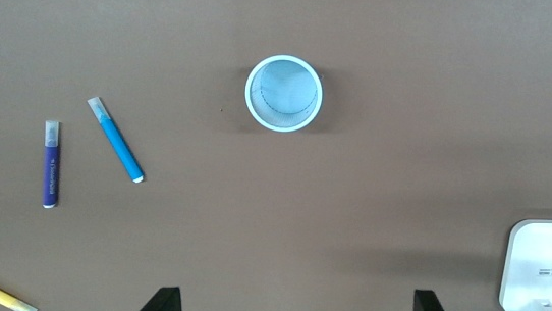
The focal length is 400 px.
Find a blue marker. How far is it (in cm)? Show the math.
Pixel: (96, 105)
Edges: (91, 98), (140, 181)
Size in pixels = sqrt((140 - 91)**2 + (181 - 98)**2) = 96 px
Real size ~ 13.5 cm
Distance = focal length * real size / size in pixels = 400 * 13.5 / 96 = 56.2 cm
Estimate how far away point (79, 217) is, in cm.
59.8
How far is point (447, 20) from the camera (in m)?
0.538
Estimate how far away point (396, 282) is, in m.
0.642
